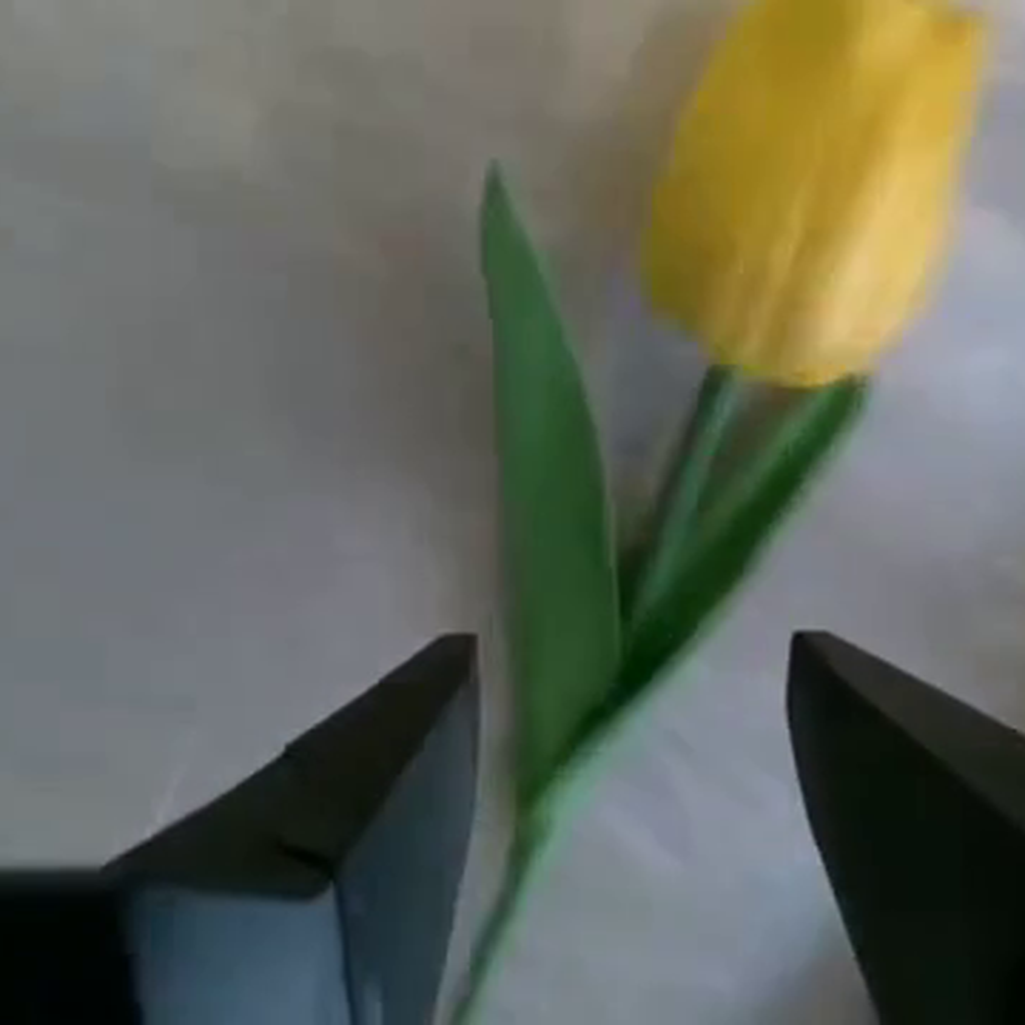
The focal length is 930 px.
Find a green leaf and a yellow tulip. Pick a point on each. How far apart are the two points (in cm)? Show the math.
Green leaf: at (550, 474), depth ≈ 14.7 cm
Yellow tulip: at (804, 195), depth ≈ 10.5 cm
Difference across the image ≈ 4.2 cm
Depth difference = 14.7 - 10.5 = 4.2 cm
Straight-line distance = √(difference across the image² + depth difference²) = √(4.2² + 4.2²) = 5.9 cm
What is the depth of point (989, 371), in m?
0.146
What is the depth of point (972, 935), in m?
0.074
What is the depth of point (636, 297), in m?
0.138
